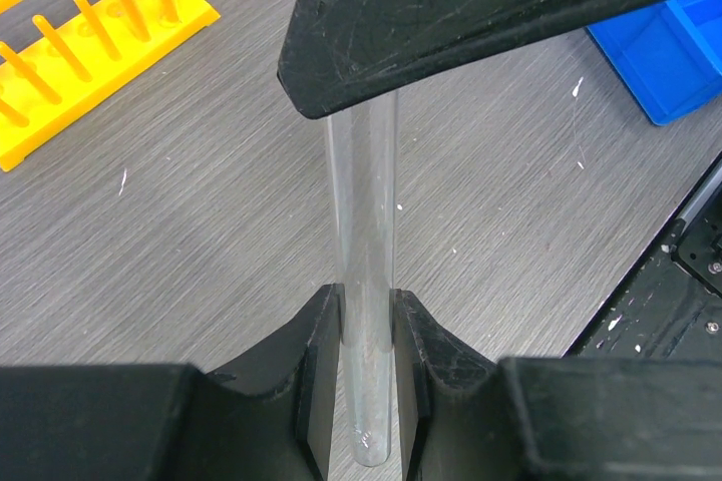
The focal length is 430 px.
**Question:** how far do the fingers have to go forward to get to the blue bin @ (x=686, y=47)
Answer in a sentence.
**Answer:** The along-axis distance from the fingertips to the blue bin @ (x=686, y=47) works out to 11.5 inches.

**Question:** left or right for the blue bin @ (x=686, y=47)
Answer in a sentence.
**Answer:** The blue bin @ (x=686, y=47) is positioned to the gripper's right.

